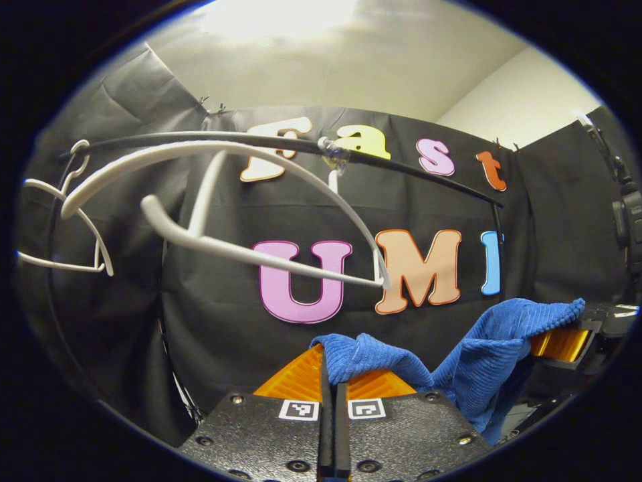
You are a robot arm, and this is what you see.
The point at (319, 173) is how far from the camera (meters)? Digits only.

0.679

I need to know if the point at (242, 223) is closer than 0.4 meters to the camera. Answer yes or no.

no

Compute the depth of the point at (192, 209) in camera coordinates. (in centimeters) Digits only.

60.7

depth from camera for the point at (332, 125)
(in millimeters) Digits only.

750

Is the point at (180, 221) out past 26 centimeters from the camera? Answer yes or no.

yes

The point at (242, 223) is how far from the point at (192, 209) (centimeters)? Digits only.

18.9

